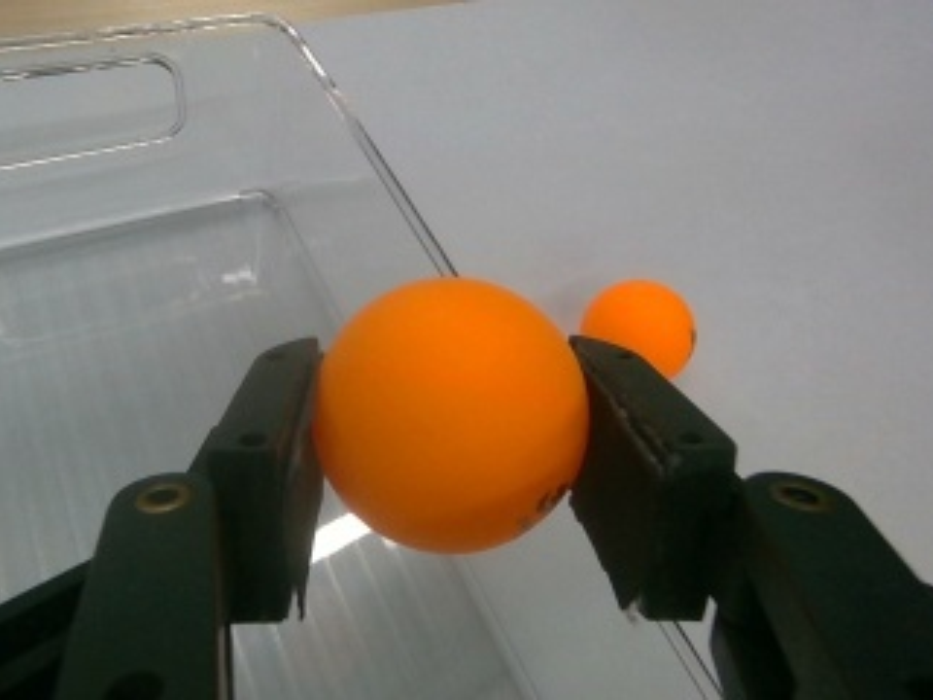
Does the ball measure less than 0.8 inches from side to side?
no
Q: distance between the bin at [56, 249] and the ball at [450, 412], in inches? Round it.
approx. 8 inches
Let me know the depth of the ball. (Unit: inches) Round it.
approx. 3 inches
